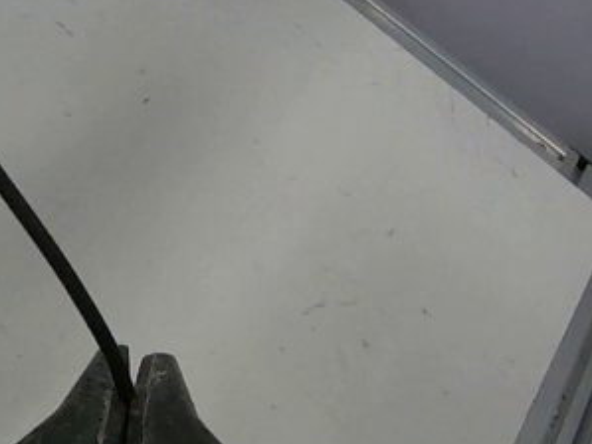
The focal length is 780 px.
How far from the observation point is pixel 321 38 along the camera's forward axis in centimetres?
56.9

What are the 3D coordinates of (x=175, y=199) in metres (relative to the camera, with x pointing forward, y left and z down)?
(0.450, 0.071, -0.013)

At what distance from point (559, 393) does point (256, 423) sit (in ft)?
0.691

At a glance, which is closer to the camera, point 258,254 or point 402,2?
point 258,254

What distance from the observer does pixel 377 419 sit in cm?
43.8

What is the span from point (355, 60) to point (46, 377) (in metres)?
0.324

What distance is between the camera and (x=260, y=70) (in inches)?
20.80

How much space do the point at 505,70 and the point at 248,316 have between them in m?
0.340

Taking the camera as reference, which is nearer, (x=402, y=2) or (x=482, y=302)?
(x=482, y=302)

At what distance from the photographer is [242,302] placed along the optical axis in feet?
1.432

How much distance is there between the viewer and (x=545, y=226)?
0.572m

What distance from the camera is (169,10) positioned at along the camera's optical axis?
1.706ft

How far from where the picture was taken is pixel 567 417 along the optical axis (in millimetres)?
505

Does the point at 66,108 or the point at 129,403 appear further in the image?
the point at 66,108

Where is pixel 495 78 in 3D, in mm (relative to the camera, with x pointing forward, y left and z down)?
(667, -157, -114)

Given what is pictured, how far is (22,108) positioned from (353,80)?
0.768 ft

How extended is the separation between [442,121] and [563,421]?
21.7 centimetres

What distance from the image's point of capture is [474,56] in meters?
0.659

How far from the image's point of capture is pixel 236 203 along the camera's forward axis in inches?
18.42

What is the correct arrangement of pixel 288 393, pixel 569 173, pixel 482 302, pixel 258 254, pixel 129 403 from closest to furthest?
1. pixel 129 403
2. pixel 288 393
3. pixel 258 254
4. pixel 482 302
5. pixel 569 173

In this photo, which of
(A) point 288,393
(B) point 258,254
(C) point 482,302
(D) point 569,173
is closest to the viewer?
(A) point 288,393

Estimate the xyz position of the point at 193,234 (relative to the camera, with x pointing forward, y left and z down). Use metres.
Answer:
(0.444, 0.060, 0.008)

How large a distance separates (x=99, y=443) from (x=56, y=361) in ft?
0.977
